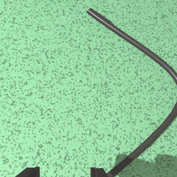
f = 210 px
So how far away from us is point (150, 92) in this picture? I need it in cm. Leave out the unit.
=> 20.6
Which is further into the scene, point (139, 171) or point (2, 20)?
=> point (2, 20)
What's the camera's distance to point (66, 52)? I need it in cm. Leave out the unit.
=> 21.1
